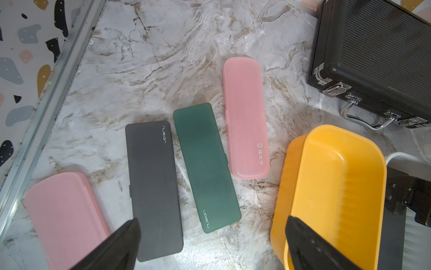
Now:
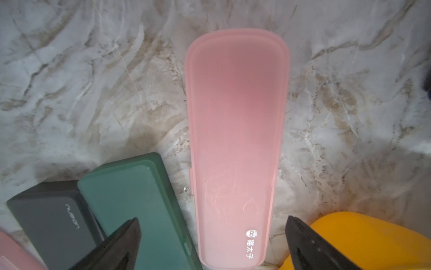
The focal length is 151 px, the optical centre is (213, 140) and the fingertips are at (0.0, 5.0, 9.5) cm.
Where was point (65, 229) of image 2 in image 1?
[156, 144]
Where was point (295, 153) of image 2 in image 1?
[270, 108]
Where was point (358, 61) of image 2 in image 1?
[282, 73]
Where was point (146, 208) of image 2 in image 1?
[206, 129]
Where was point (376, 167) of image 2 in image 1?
[304, 115]
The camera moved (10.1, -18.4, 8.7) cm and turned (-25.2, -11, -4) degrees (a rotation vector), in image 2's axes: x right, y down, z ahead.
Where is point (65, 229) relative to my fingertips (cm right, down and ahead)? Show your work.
In image 1: (156, 144)
Lens distortion: small
Corrected for the turn = (156, 144) rotated by (25.2, 11, 4) degrees = (186, 72)
Disparity in y = 72 - 229 = -157 px
Pixels from centre = 72 - 140 = -68 px
Depth = (focal length × move down - pixels from centre × move ahead) / disparity = (151 × (-18.4) - (-68) × 8.7) / (-157) = (-2778.4 - (-591.6)) / (-157) = -2186.8 / (-157) = 13.9 cm
Right of the camera ≈ -13.6 cm
Down from the camera ≈ 7.7 cm
From the fingertips = (right, down, depth) - fingertips = (-13.6, 7.7, 13.9) - (0.0, 5.0, 9.5) = (-13.6, 2.7, 4.4) cm
Would the fingertips close on that exact spot? no
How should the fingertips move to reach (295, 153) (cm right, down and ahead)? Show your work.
In image 1: (270, 108)
Lens distortion: small
Corrected for the turn = (270, 108) rotated by (25.2, 11, 4) degrees = (332, 23)
Disparity in y = 23 - 153 = -130 px
Pixels from centre = 23 - 140 = -117 px
Depth = (focal length × move down - pixels from centre × move ahead) / disparity = (151 × (-18.4) - (-117) × 8.7) / (-130) = (-2778.4 - (-1017.9)) / (-130) = -1760.5 / (-130) = 13.5 cm
Right of the camera = (x - centre x) × depth / focal length = (295 - 213) × 13.5 / 151 = 7.3 cm
Down from the camera = (y - centre y) × depth / focal length = (153 - 140) × 13.5 / 151 = 1.2 cm
From the fingertips = (right, down, depth) - fingertips = (7.3, 1.2, 13.5) - (0.0, 5.0, 9.5) = (7.3, -3.8, 4.0) cm
Would the fingertips close on that exact spot? no
